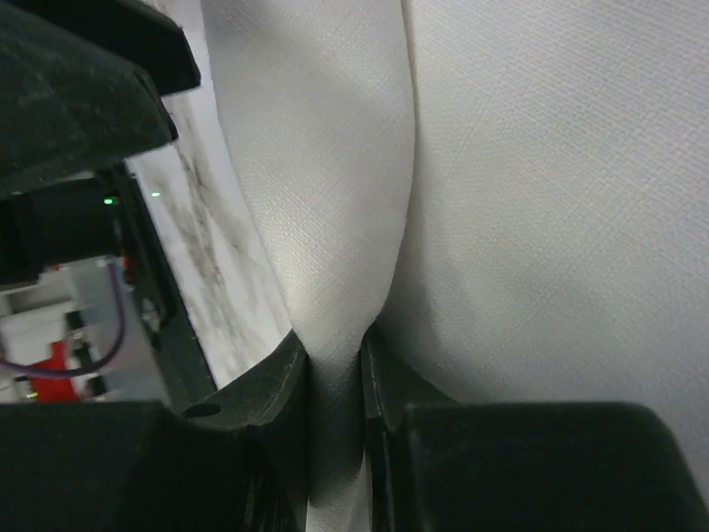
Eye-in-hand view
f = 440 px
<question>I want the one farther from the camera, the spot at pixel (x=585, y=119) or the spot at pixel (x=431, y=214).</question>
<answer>the spot at pixel (x=431, y=214)</answer>
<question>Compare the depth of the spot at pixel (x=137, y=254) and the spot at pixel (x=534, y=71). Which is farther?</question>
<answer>the spot at pixel (x=137, y=254)</answer>
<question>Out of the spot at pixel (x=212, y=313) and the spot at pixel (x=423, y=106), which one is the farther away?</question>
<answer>the spot at pixel (x=212, y=313)</answer>
